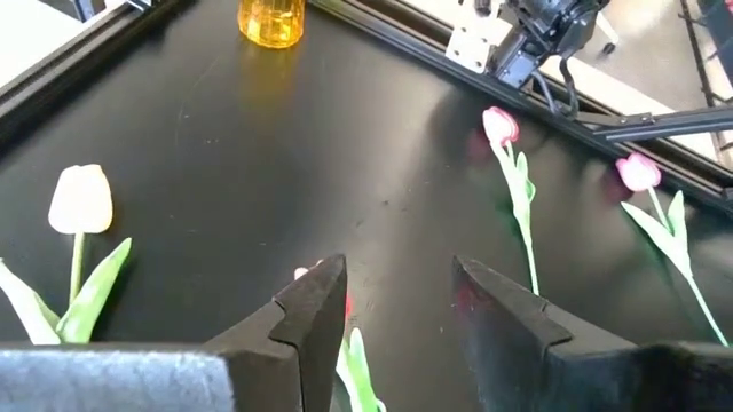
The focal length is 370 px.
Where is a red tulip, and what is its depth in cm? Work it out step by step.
Position in the image: (639, 172)
Endpoints: (631, 154), (647, 189)
Apparent size = sqrt((647 - 631)**2 + (189 - 154)**2) = 38 px
Physical size ~ 4.6 cm
Depth = focal length * physical size / apparent size = 370 * 4.6 / 38 = 44.8 cm
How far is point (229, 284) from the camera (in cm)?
26.7
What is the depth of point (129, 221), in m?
0.268
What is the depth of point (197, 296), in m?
0.257
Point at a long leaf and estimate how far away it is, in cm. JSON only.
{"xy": [75, 326], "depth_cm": 21.4}
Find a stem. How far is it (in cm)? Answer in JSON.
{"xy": [77, 256], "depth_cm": 23.6}
